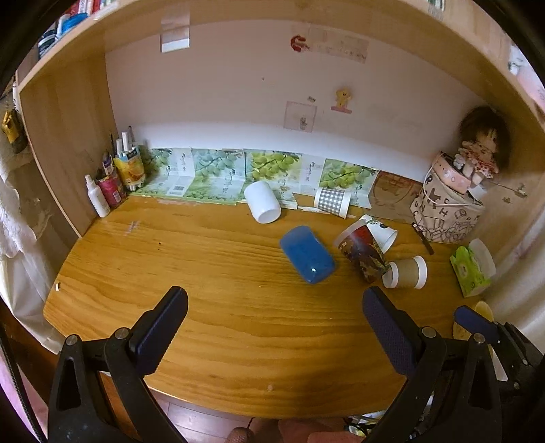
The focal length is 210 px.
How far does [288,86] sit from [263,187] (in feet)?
0.787

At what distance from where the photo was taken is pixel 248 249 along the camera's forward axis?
0.423 m

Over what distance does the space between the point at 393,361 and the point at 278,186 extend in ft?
1.748

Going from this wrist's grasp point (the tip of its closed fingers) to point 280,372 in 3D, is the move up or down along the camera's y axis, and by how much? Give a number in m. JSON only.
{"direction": "down", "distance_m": 0.188}

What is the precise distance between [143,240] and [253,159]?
13.48 inches

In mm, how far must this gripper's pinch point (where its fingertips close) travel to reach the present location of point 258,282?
254

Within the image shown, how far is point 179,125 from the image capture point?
1.518ft

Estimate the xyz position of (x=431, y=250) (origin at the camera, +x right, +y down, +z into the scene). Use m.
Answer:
(0.425, 0.060, 0.443)

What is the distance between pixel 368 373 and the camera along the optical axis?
0.262 m

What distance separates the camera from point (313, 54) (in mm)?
317

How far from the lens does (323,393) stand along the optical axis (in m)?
0.242

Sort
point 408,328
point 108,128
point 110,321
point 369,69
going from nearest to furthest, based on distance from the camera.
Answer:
1. point 408,328
2. point 110,321
3. point 369,69
4. point 108,128

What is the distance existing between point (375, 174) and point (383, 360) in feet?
1.480

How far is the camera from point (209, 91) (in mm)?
397

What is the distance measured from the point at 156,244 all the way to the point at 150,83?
16.08 inches

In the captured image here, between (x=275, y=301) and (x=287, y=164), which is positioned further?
(x=287, y=164)

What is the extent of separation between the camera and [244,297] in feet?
1.154

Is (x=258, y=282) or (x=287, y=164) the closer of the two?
(x=258, y=282)

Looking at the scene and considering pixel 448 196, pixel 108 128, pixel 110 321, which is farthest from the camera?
pixel 108 128

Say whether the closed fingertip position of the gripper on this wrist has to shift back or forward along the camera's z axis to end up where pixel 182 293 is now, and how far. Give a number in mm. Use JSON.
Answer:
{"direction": "back", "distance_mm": 31}

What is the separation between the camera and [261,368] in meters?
0.270

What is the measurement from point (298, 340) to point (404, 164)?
0.507 metres

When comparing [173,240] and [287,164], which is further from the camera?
[287,164]

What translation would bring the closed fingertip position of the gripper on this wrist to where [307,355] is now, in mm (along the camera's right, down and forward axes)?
(56, 169, 157)

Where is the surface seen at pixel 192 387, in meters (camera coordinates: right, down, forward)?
(-0.123, 0.244, 0.234)

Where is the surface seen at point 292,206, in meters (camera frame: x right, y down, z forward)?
(0.049, -0.054, 0.517)

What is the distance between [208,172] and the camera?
56.9 cm
